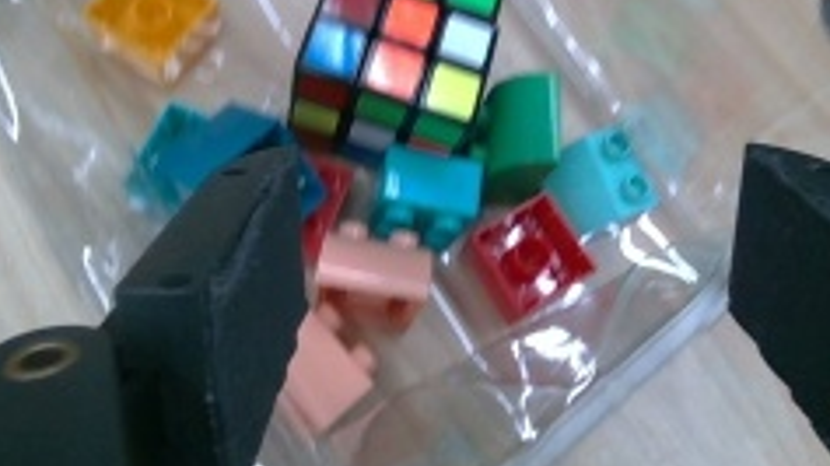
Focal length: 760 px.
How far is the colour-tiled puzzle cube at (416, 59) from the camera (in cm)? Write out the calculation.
Real size ≈ 5.4 cm
Opposite edges: (308, 31), (484, 78)
Size in the image = sqrt((484 - 308)^2 + (78 - 31)^2) = 182 px
Distance = focal length * real size / size in the image = 760 * 5.4 / 182 = 22.5 cm
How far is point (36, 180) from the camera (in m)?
0.244
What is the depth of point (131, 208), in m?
0.248
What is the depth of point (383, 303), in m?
0.247
